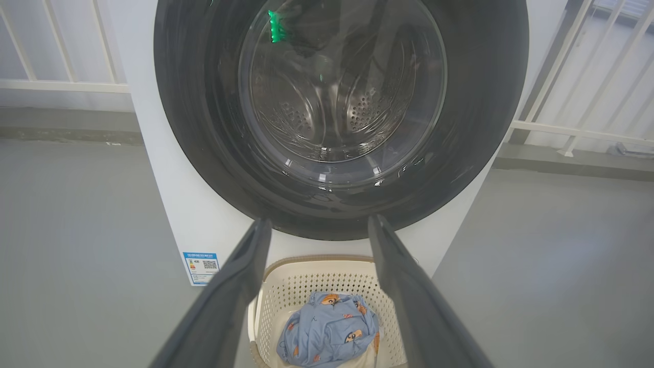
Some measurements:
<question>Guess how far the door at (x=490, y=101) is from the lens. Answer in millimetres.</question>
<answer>Maybe 331 millimetres.</answer>
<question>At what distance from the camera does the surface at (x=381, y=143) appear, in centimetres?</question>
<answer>I'd estimate 44.1 centimetres.</answer>
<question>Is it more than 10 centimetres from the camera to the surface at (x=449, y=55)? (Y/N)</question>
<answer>Y</answer>
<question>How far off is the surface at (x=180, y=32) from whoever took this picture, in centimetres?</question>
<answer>About 27.8 centimetres.</answer>
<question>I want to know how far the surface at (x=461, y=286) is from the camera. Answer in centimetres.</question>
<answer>I'd estimate 64.1 centimetres.</answer>
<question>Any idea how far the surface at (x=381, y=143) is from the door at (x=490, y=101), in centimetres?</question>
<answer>Just about 16.9 centimetres.</answer>
